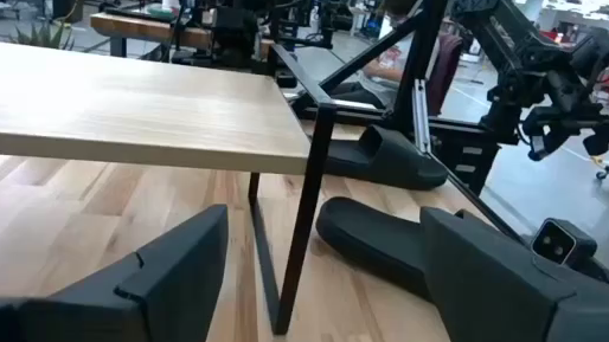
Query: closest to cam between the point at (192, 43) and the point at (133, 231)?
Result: The point at (133, 231)
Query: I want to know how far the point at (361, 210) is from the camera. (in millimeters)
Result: 417 millimetres
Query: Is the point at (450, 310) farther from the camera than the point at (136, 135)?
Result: Nope
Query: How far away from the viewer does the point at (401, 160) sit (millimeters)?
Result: 560 millimetres
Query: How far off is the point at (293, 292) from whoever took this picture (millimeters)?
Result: 281 millimetres
